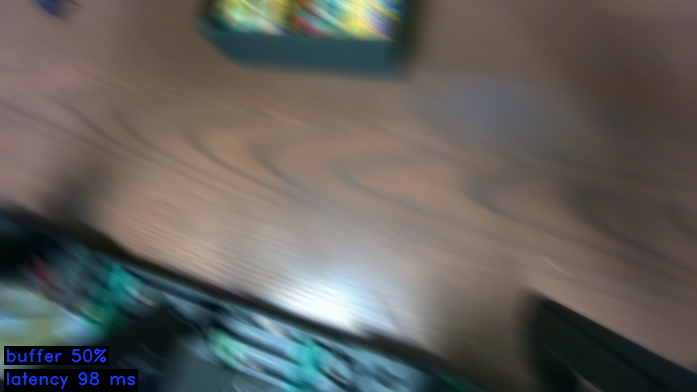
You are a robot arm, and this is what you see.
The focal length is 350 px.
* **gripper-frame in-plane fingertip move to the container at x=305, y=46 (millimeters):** left 42, up 60
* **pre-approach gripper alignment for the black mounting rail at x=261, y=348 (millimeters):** left 86, down 219
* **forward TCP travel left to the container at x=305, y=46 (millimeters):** 310
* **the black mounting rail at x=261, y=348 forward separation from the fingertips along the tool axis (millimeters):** 187
